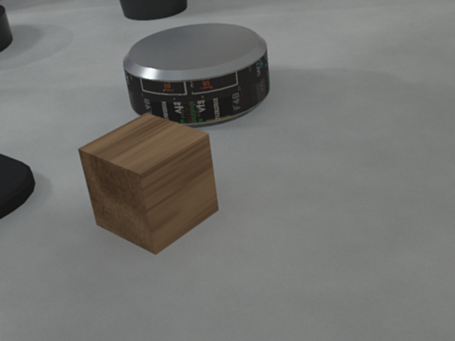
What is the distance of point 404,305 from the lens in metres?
0.238

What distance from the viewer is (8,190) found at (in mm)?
318

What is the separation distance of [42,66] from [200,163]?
0.250 metres

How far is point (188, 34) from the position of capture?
0.409 m

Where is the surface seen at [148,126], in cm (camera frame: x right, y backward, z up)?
(-3.5, -29.4, 2.0)

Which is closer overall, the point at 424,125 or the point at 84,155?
the point at 84,155

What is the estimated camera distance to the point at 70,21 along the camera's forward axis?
57.9 cm

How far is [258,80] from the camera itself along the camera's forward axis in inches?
14.92

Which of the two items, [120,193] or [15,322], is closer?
[15,322]

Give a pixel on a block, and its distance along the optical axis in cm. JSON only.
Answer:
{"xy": [150, 180], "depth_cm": 26.4}

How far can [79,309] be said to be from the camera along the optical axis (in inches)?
10.00

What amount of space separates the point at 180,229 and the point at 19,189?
0.287 feet

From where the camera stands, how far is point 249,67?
0.369 metres

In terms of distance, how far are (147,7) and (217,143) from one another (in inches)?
9.28

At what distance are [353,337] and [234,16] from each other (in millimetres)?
367

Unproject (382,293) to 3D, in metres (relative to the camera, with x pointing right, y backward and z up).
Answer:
(0.057, -0.245, -0.045)

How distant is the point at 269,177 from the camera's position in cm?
32.3

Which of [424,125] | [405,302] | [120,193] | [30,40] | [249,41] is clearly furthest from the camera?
[30,40]
